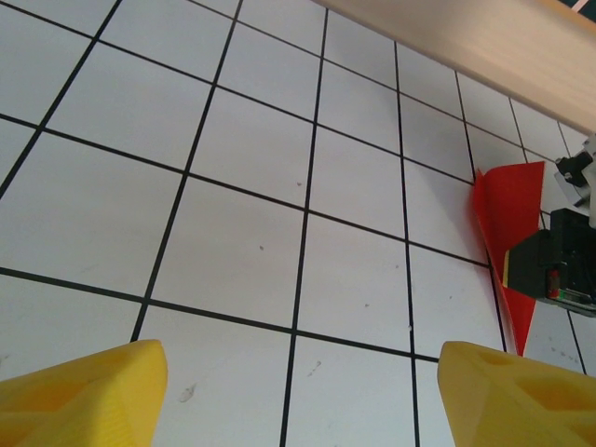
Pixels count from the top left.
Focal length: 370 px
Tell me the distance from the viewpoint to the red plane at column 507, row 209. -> 38 centimetres.
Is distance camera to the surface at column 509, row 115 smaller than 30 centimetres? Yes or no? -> No.
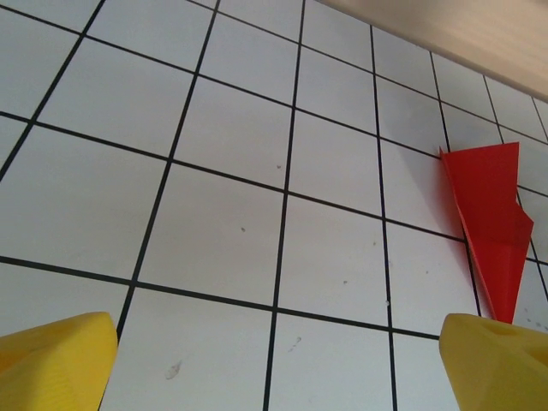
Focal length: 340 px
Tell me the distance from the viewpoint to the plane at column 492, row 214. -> 34 centimetres.
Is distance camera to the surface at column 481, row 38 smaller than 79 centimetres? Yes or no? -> Yes.
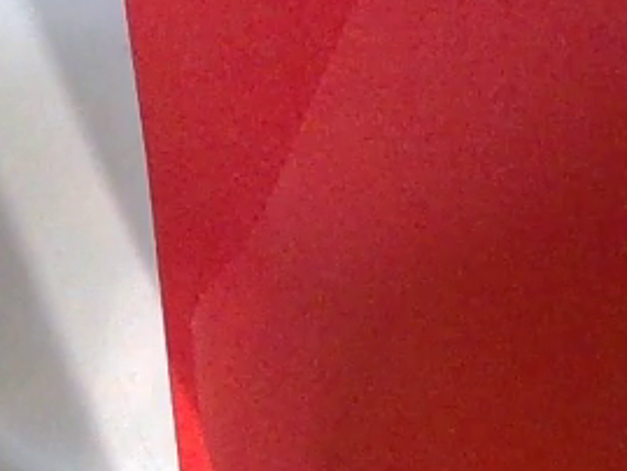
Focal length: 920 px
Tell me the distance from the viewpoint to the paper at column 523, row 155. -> 7 centimetres.
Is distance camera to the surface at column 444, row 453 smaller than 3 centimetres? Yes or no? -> No.
